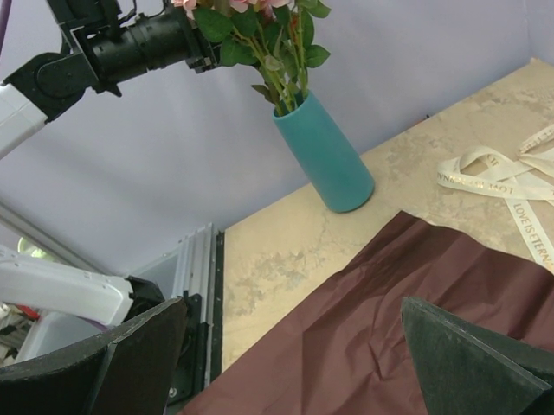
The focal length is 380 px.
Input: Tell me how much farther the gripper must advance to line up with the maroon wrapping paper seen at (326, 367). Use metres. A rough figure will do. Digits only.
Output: 0.14
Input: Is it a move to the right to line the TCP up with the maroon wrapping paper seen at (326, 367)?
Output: yes
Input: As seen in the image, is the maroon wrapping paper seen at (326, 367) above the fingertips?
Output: no
